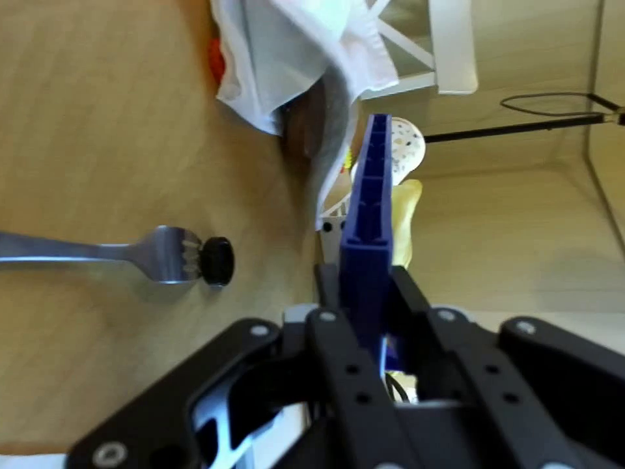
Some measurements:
Is the fork at (52, 249) or is the small black disc at (217, 261) the farther one from the camera? Reply in plain English.
The farther one is the small black disc.
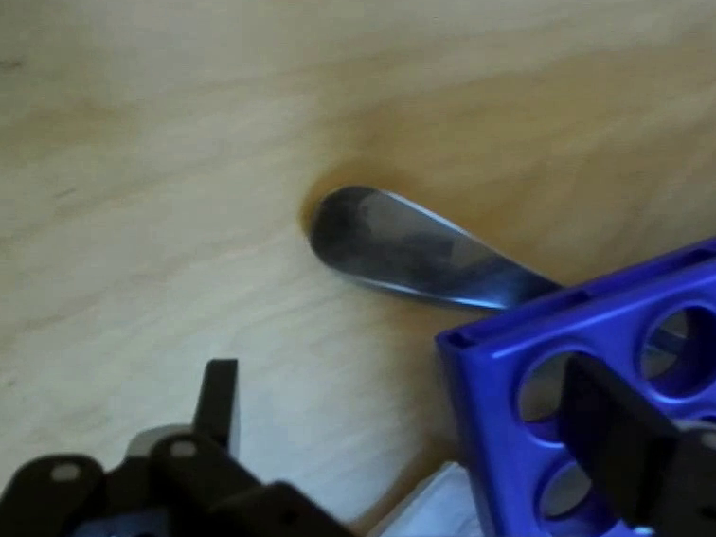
Is the point at (147, 488) or is the silver utensil at (415, 244) the farther one from the camera? Reply in plain English.
The farther one is the silver utensil at (415, 244).
